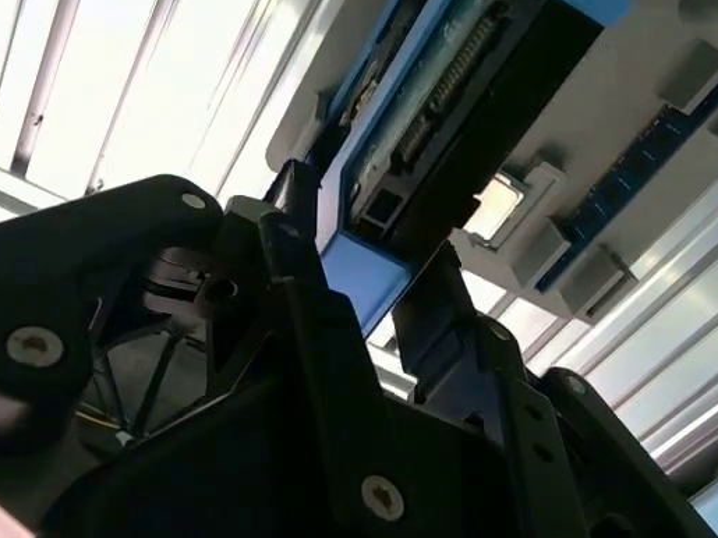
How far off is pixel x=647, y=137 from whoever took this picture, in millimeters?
Roughly 272 mm from the viewpoint.
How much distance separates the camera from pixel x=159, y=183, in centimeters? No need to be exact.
Its depth is about 10 cm.
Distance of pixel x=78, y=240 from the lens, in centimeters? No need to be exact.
8 cm from the camera.
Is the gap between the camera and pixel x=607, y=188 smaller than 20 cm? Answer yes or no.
no
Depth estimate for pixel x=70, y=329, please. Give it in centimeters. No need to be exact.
Around 7 cm.
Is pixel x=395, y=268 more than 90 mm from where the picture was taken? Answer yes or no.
yes
